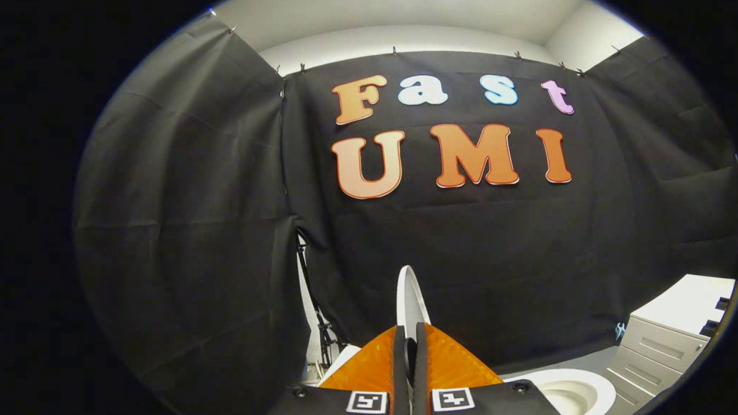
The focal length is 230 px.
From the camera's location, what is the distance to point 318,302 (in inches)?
44.51

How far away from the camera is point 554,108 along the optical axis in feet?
2.93

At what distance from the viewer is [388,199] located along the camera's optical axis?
1.03m

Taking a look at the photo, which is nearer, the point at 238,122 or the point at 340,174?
the point at 238,122

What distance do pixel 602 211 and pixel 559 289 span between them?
1.839 feet

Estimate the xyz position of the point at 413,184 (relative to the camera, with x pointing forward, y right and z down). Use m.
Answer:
(1.001, 0.189, -0.116)

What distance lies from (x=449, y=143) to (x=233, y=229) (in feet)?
3.18

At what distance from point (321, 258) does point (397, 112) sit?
2.946 ft

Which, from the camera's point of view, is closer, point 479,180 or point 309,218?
point 479,180

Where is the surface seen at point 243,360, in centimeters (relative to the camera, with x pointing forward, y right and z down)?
(57.1, -49.0, 58.6)

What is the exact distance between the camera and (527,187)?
0.90 m

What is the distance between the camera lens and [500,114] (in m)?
0.95

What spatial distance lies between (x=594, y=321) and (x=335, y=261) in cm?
161.9

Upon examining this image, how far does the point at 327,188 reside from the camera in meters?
1.11

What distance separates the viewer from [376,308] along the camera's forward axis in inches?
42.84

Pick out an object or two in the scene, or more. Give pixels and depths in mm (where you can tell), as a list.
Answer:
- white drawer cabinet [661, 346]
- floor [575, 361]: 696 mm
- white toilet lid [409, 296]

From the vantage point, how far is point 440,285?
973mm
